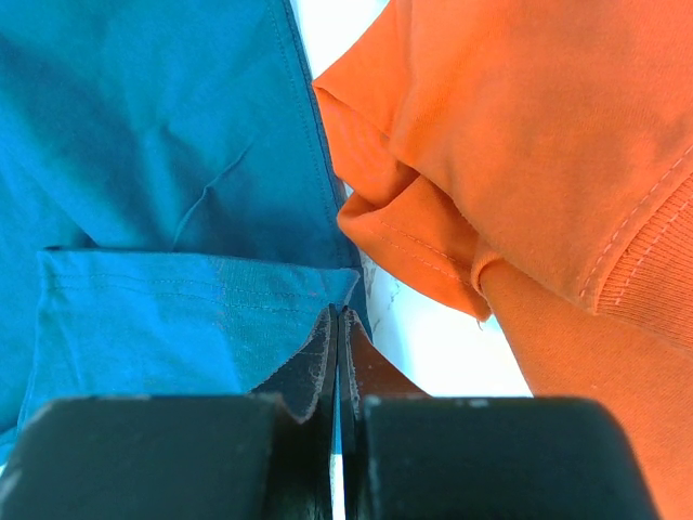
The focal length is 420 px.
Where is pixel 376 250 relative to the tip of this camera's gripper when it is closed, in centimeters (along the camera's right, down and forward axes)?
(1.5, -2.5, 2.4)

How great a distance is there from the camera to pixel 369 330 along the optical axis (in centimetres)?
20.9

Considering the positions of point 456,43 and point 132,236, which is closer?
point 456,43

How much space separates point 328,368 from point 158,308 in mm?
135

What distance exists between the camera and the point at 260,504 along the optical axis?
0.031 m

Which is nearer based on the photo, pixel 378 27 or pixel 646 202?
pixel 646 202

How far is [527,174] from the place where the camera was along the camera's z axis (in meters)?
0.116

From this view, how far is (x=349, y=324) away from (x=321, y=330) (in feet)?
0.033

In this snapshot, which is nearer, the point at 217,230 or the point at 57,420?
the point at 57,420

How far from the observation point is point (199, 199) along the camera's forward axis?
0.639 ft

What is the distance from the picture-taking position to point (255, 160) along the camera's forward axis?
0.659ft

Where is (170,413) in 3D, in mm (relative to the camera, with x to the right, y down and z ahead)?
(-14, 12, 33)

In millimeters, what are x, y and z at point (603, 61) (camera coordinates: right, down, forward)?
(62, -48, 100)

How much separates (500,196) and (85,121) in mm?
182

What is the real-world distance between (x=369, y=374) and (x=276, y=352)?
0.107 meters

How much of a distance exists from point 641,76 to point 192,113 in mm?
177

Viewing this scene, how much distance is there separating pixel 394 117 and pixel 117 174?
5.01 inches

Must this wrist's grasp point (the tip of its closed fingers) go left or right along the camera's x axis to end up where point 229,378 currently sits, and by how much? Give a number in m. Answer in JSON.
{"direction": "left", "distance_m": 0.053}

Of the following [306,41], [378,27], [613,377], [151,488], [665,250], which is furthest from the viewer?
[306,41]

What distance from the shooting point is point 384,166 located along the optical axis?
0.182m

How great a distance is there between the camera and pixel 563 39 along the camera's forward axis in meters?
0.107

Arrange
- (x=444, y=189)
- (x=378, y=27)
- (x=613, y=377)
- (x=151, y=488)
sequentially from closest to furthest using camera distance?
(x=151, y=488), (x=613, y=377), (x=444, y=189), (x=378, y=27)

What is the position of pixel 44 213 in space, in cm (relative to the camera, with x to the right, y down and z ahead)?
(-15.4, -2.4, 21.6)

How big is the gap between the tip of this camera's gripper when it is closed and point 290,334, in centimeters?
4.4

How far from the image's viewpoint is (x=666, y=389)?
0.107 metres

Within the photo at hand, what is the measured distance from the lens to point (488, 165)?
12.6cm

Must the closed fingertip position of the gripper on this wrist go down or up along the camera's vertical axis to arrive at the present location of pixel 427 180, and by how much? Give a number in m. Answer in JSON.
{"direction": "up", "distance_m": 0.052}
